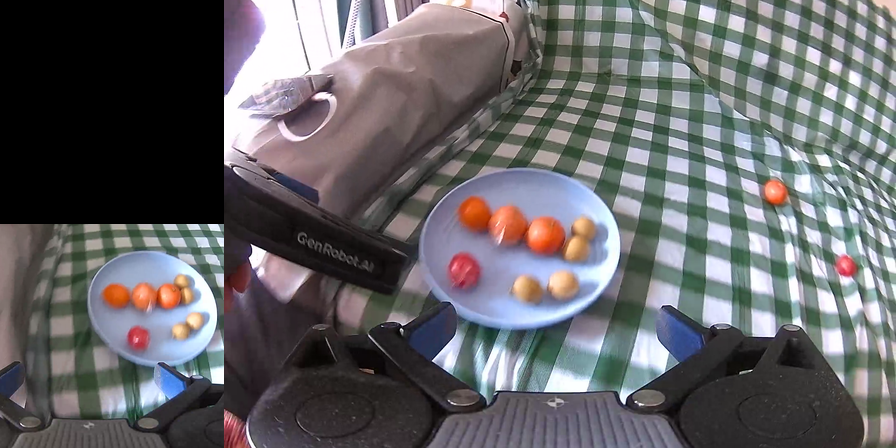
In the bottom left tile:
The light blue plate located at [152, 351] has a depth from the camera of 254 mm.
For the red wrapped fruit located at [138, 337], the width is 30 mm.
Measured point to point, the light blue plate located at [152, 351] and the red wrapped fruit located at [138, 337] are 31 mm apart.
